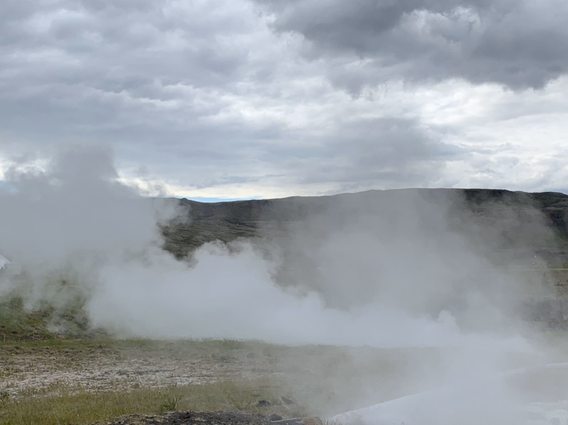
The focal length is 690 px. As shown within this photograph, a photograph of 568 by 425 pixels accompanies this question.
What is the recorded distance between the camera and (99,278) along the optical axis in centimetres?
4163

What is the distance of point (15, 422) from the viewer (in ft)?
52.0

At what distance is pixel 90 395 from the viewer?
67.5 feet

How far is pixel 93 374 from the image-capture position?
25407mm

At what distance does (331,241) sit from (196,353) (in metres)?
16.5

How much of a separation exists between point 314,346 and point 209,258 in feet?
37.4

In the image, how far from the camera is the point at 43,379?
958 inches

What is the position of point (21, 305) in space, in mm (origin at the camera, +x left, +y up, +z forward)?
(15605, -5564, 40660)

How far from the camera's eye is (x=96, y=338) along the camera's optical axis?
37363 millimetres

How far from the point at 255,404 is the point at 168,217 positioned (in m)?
25.1

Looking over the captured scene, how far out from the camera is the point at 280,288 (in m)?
41.6

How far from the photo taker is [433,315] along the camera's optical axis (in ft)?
132

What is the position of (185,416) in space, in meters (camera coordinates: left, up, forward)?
(2.34, -4.86, 16.08)

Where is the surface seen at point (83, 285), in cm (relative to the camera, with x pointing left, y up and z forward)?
(1221, -448, 4171)

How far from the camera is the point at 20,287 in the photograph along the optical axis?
42.1 m

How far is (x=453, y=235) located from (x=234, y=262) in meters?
15.8

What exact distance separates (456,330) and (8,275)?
89.9 feet
